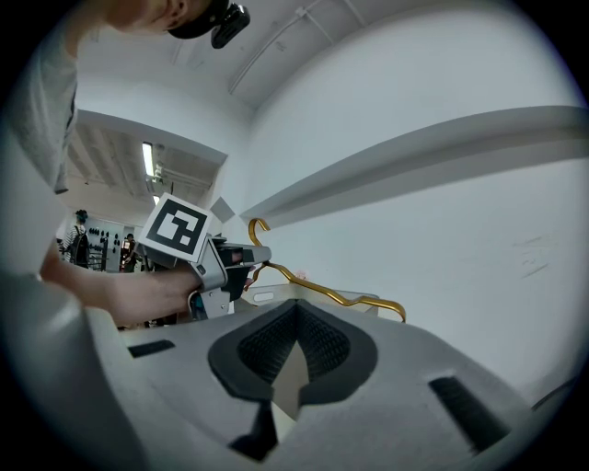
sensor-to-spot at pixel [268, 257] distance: 215 millimetres
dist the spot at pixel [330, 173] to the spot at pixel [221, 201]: 962 millimetres
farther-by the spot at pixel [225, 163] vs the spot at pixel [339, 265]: 622 millimetres
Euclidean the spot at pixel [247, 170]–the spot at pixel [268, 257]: 1260 millimetres
